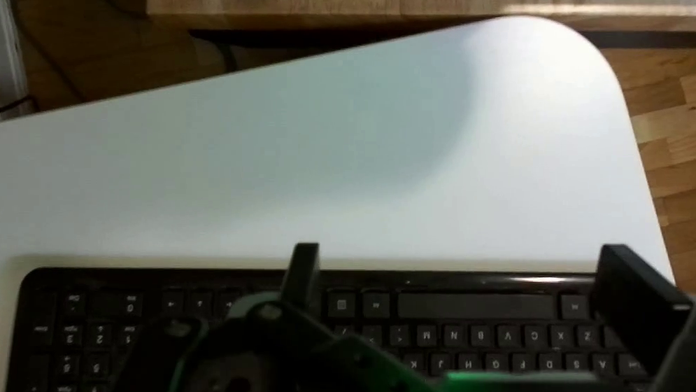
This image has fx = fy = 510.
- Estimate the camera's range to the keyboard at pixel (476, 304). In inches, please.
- around 14.0 inches
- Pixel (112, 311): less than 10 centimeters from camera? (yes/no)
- no
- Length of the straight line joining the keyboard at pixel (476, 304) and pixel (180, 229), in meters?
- around 0.217 meters
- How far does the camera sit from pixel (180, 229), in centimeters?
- around 37.1 centimeters
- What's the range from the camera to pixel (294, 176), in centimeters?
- around 37.8 centimeters
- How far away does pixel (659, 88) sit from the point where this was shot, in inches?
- around 44.8 inches
